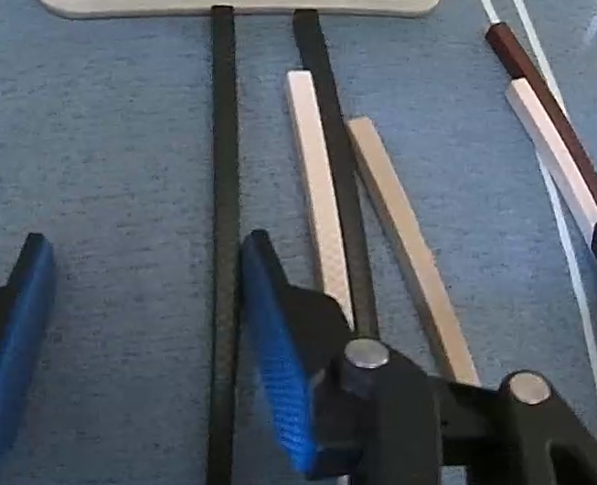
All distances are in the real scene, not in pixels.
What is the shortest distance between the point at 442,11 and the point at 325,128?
0.071m

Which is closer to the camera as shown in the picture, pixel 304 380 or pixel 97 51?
pixel 304 380

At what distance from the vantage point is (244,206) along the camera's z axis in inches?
5.34

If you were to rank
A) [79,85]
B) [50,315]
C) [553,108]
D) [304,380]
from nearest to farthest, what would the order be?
[304,380] < [50,315] < [79,85] < [553,108]

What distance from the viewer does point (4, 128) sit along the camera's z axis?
0.125m

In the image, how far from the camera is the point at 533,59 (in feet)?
0.584

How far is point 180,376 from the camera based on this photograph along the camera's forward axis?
0.119 m

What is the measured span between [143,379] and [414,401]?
0.063 m

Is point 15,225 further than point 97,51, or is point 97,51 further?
point 97,51

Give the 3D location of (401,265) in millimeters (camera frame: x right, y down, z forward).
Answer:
(26, 6, 140)

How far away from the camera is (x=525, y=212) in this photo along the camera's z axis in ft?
0.512

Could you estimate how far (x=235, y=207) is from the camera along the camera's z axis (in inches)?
5.26

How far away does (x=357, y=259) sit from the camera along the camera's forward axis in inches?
5.35

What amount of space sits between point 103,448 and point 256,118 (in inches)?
3.52

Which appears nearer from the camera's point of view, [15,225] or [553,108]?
[15,225]

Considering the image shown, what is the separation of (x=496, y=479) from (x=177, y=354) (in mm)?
73

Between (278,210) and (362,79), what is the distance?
1.96 inches

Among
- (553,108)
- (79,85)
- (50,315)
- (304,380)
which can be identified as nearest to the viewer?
(304,380)

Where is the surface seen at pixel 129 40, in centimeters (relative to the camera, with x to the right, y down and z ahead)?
(-4.6, -5.6, 14.4)

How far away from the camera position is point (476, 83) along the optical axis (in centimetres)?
16.9

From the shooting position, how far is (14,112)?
0.127m

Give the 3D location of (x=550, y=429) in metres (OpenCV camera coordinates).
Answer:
(0.038, 0.029, 0.074)

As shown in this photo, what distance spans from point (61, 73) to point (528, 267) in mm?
139
